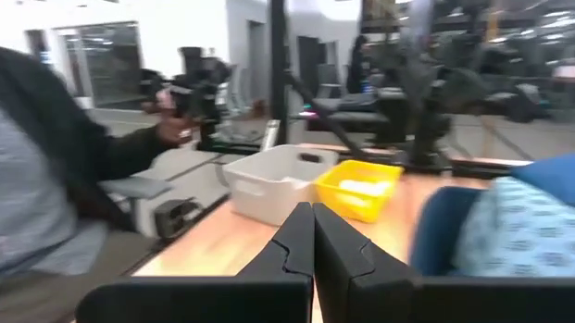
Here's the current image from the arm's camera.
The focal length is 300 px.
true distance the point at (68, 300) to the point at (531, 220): 73.7 cm.
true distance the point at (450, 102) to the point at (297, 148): 30.1 cm.
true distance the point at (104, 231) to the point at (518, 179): 98.1 cm.
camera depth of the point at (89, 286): 60.8 cm.
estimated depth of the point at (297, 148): 64.8 cm.
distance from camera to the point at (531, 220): 23.5 cm.
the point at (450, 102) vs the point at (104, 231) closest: The point at (450, 102).
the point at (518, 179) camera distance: 59.6 cm.
